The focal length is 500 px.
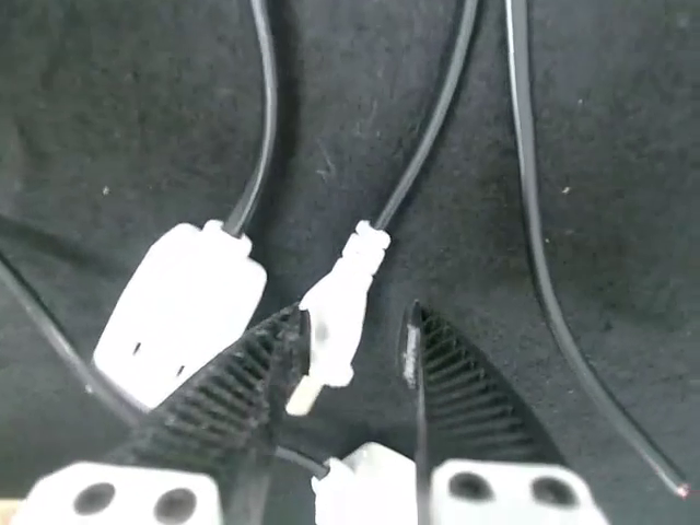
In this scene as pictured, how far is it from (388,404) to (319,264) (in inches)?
2.06

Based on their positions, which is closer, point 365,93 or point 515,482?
point 515,482

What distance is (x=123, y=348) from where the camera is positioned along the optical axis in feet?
0.41

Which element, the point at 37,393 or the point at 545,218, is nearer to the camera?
the point at 545,218

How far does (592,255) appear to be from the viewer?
0.13 metres

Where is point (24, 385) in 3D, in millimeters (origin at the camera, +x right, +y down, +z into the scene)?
(-100, 41, 156)

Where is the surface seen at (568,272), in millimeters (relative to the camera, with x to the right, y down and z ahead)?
(59, 5, 130)

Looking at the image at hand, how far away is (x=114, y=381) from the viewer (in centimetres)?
12.5

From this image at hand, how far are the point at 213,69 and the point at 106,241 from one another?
0.178 ft

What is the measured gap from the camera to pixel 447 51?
107mm

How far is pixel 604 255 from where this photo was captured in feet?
0.42

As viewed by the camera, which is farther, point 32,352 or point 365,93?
point 32,352

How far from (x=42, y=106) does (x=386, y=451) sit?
0.443ft

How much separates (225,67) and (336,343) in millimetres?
69

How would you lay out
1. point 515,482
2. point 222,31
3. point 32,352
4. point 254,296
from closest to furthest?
point 515,482 → point 222,31 → point 254,296 → point 32,352

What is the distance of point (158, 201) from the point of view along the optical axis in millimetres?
125

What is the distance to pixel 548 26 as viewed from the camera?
104 mm

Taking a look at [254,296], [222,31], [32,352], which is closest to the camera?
[222,31]

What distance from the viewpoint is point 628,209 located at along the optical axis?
0.12 metres

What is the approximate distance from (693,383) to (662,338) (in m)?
0.02

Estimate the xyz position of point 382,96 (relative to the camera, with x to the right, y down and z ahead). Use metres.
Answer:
(0.009, -0.036, 0.112)

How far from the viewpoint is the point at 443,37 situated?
10.6cm

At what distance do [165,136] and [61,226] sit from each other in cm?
3.9
